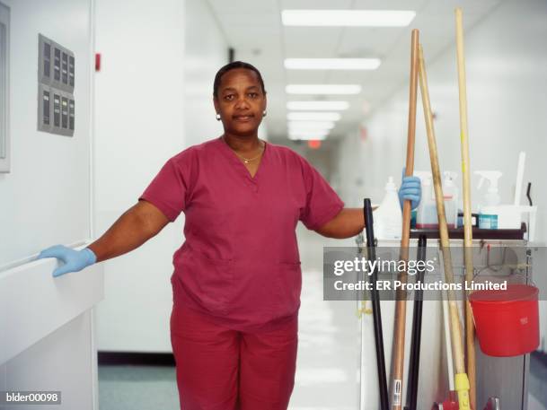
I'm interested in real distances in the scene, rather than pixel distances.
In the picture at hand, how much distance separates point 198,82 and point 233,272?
84.3 inches

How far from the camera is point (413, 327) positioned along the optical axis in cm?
181

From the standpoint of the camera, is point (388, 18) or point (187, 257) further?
point (388, 18)

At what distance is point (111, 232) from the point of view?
151 centimetres

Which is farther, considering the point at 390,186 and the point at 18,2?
the point at 390,186

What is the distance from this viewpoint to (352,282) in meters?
2.06

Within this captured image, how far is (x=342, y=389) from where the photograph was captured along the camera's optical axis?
2799mm

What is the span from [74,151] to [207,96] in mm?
2277

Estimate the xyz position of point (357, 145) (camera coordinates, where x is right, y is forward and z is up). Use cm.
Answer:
(203, 1326, 144)

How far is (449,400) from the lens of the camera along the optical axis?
1820 mm

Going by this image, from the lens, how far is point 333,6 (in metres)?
3.96

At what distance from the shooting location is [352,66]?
6195 mm

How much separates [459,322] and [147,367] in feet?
6.45

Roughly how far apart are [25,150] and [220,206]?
20.7 inches

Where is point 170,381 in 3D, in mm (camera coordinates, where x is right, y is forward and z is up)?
(-553, 2924, -947)

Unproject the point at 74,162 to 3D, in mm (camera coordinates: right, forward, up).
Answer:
(-620, 1707, 132)

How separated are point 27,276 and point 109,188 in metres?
1.82

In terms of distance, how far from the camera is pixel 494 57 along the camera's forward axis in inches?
168

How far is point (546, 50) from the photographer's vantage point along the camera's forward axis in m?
3.39

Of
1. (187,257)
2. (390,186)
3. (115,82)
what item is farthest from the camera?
(115,82)

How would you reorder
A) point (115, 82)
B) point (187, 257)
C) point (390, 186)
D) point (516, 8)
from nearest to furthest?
point (187, 257) → point (390, 186) → point (115, 82) → point (516, 8)

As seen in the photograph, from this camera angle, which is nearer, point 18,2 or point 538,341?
point 18,2

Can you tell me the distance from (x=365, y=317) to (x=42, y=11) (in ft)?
4.50
